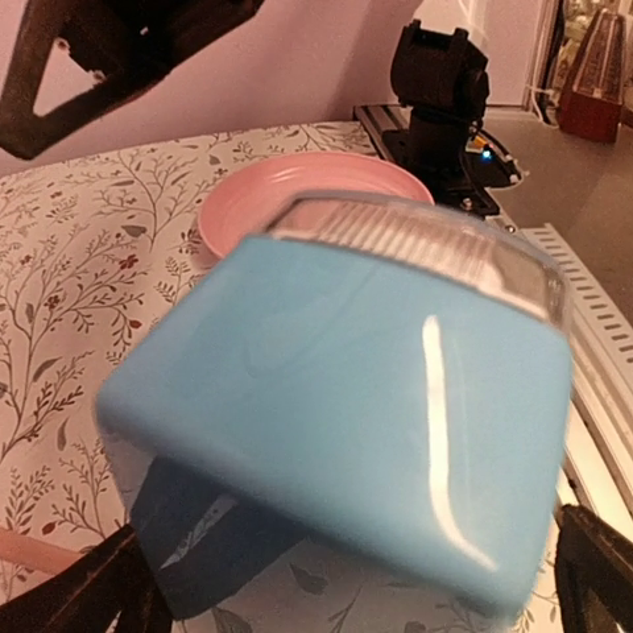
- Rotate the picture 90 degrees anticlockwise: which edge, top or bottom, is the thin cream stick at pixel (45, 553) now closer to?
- Bottom
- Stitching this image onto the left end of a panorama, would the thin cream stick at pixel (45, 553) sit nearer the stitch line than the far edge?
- No
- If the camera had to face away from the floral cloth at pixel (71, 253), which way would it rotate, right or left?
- Right
